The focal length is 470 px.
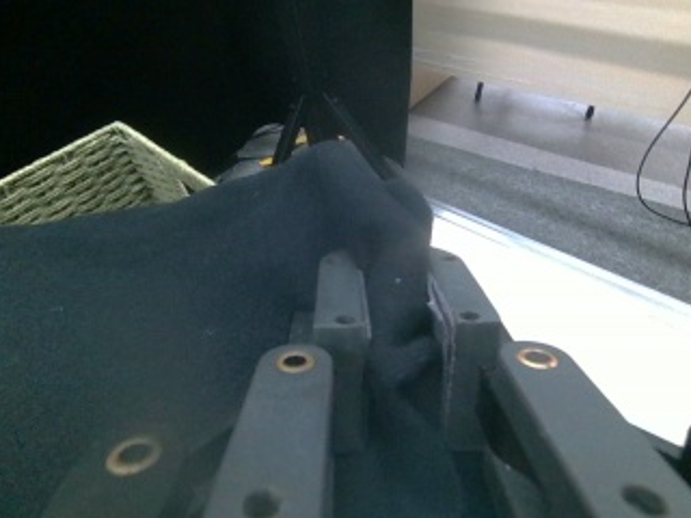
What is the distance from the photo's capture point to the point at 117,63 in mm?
1204

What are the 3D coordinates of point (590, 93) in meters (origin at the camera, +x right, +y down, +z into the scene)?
(0.691, -0.466, 1.315)

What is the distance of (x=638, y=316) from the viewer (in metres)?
0.372

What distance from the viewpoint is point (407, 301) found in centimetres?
9.7

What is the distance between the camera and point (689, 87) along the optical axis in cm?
112.3

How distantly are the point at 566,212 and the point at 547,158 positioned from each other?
272mm

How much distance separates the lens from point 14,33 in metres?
1.009

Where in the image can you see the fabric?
[102, 314]

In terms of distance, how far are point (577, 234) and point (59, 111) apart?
1.393m

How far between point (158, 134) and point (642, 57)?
1319mm

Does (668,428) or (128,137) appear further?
(128,137)

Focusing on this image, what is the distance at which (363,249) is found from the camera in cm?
11.1

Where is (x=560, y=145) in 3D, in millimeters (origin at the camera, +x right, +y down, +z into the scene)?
(731, -386, 1590)

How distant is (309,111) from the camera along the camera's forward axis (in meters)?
1.483

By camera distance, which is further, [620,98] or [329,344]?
[620,98]

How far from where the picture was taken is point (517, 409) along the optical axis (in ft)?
0.207

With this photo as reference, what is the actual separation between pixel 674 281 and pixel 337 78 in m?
1.051

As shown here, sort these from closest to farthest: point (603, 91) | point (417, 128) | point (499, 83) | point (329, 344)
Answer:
point (329, 344) < point (603, 91) < point (499, 83) < point (417, 128)
